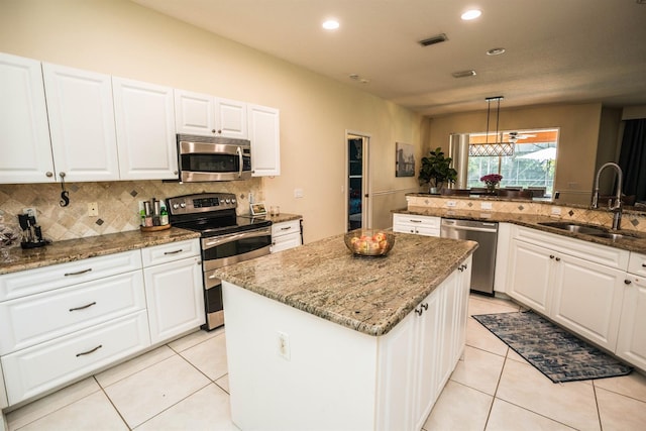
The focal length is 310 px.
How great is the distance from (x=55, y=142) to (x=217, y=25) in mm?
1823

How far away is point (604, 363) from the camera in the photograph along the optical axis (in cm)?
231

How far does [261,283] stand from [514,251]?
9.48ft

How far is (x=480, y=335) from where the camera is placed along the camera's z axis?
271 centimetres

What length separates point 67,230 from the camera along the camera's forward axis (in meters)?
2.38

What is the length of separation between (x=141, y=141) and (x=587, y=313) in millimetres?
3776

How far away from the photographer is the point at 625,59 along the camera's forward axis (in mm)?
3850

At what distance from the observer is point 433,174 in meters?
7.64

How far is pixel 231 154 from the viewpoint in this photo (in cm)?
301

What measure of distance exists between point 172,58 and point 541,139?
323 inches

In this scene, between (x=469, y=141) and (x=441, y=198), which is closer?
(x=441, y=198)

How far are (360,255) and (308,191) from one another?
2.63m

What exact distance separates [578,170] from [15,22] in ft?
28.4

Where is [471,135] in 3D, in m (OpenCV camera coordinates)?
(3.85, -2.06, 8.07)

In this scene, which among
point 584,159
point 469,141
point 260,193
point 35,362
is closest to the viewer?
point 35,362

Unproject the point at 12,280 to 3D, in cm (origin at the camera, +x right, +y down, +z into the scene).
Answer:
(-175, 37, 176)

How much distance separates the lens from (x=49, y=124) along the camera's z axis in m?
2.02

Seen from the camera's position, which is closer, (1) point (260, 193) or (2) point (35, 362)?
(2) point (35, 362)

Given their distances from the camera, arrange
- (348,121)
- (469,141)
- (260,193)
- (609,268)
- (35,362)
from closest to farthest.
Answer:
(35,362), (609,268), (260,193), (348,121), (469,141)

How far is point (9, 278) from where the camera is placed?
1.75m

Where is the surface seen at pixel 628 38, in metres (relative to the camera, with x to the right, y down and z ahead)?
(3.17, -1.83, 3.24)

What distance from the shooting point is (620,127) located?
6961 millimetres
